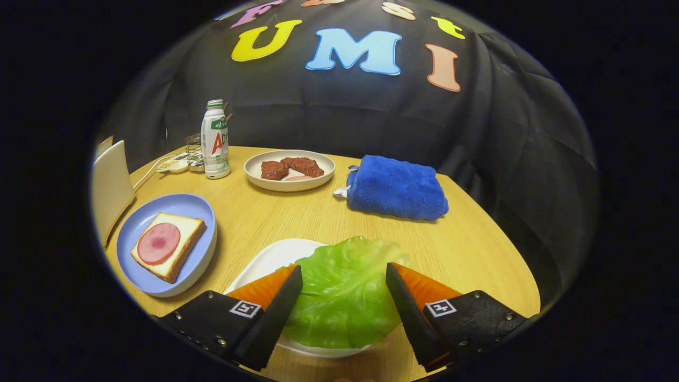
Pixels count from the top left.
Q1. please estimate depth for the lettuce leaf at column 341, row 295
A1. 11.8 centimeters

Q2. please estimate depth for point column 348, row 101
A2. 55.7 centimeters

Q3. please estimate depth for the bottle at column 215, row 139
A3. 28.4 centimeters

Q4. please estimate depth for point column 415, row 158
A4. 69.1 centimeters

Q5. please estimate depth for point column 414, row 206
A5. 28.4 centimeters

